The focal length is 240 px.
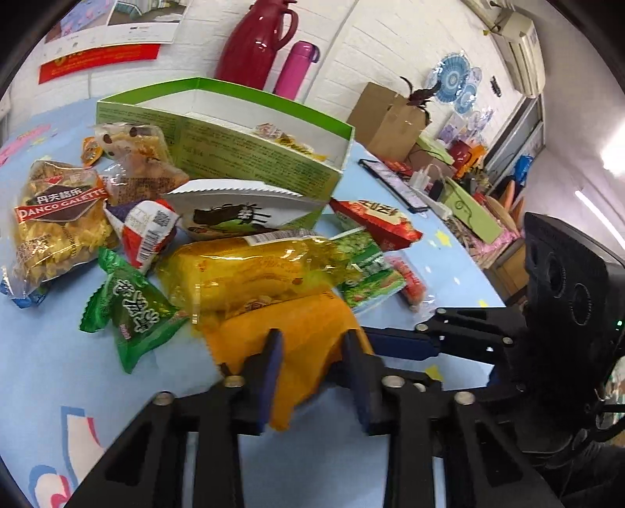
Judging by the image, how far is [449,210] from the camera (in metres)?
0.661

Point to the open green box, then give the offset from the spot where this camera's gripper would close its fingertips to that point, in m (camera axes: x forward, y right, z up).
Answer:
(254, 156), offset (0.027, -0.043, 0.121)

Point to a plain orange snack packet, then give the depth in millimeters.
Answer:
(300, 328), 117 millimeters

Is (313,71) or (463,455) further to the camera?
(313,71)

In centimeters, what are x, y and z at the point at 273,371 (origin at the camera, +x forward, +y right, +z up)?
(8.9, -1.6, -3.9)

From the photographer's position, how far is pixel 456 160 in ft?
3.936

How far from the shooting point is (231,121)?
0.314 metres

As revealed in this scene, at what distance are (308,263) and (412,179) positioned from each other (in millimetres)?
714

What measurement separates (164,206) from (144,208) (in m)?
0.013

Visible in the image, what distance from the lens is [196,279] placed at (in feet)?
0.324

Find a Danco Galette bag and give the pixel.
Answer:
[58,218]

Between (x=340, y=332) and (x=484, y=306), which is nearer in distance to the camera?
(x=340, y=332)

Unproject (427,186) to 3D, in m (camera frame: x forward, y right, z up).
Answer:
(0.754, 0.410, 0.312)

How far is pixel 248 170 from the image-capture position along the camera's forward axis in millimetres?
167

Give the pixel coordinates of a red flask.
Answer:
(254,42)

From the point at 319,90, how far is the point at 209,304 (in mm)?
792

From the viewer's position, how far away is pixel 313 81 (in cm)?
57.3

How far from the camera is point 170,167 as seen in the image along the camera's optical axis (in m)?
0.125

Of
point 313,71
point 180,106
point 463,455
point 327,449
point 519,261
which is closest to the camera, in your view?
point 463,455

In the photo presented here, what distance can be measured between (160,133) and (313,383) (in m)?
0.184

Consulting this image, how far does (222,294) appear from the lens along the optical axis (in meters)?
0.104
